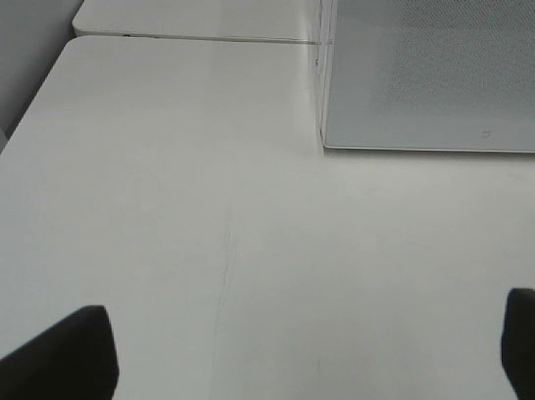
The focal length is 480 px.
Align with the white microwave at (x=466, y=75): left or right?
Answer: I'd say right.
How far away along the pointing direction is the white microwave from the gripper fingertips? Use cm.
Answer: About 37.0 centimetres, forward only.
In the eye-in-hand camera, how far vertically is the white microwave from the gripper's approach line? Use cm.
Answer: That's 3.1 centimetres up, gripper frame.
